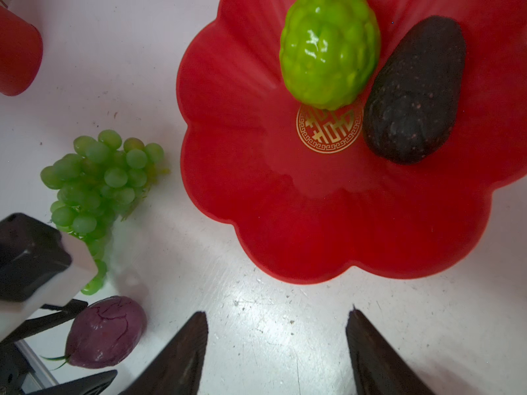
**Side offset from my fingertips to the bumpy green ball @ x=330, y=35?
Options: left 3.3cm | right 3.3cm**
right 3.3cm

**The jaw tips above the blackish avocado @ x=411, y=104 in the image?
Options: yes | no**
no

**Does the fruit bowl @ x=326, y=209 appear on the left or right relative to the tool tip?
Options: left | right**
right

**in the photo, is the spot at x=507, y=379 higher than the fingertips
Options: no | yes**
no

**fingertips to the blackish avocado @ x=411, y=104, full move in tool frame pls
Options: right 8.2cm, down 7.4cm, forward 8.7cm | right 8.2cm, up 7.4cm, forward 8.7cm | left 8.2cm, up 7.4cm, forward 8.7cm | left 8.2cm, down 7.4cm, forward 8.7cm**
right 8.2cm, up 7.4cm, forward 8.7cm

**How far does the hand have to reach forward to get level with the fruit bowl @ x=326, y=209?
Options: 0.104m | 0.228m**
0.104m

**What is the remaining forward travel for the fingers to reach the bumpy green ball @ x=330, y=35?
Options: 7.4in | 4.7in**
4.7in

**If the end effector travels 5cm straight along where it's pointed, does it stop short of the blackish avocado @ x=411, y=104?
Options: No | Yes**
Yes

